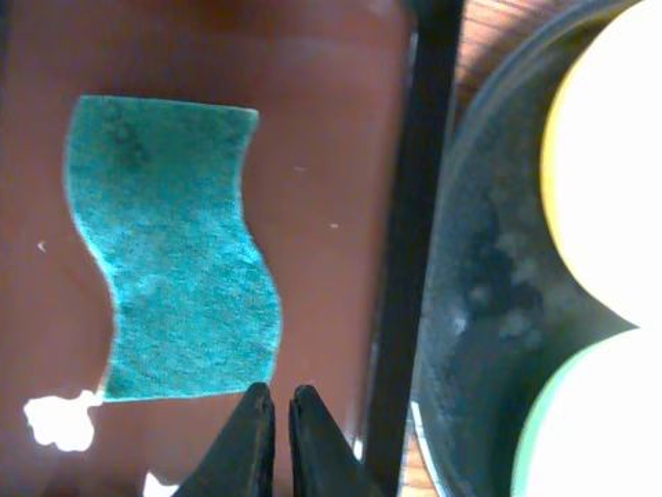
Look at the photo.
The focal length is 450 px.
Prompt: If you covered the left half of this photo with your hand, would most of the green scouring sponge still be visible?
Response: no

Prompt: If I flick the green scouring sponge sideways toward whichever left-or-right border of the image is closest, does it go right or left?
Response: left

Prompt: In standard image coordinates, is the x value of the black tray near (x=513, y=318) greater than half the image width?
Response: yes

